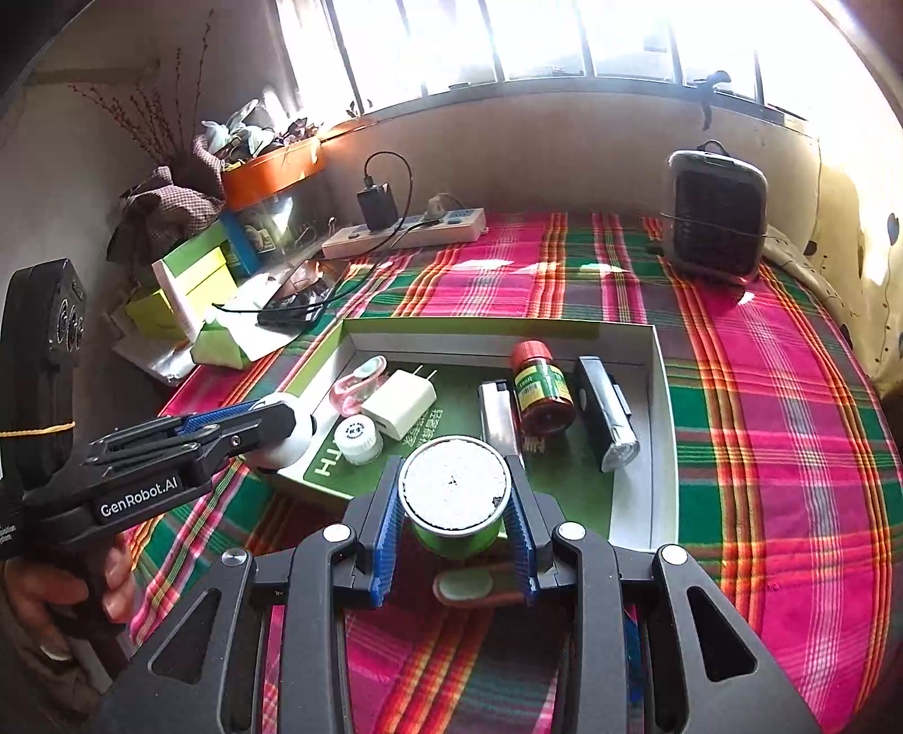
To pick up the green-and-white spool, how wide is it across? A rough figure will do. ~0.03 meters
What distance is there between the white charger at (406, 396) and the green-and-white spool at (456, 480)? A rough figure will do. ~0.12 meters
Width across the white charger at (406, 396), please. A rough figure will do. ~0.04 meters
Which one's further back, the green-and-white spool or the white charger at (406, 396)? the white charger
